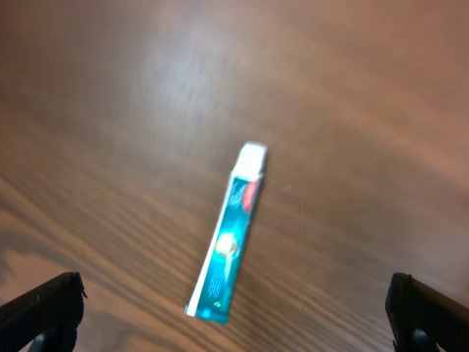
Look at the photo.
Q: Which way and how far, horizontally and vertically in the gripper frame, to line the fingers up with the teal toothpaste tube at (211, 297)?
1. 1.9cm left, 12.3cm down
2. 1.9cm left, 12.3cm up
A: 1
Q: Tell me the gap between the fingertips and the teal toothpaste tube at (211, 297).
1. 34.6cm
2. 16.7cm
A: 2
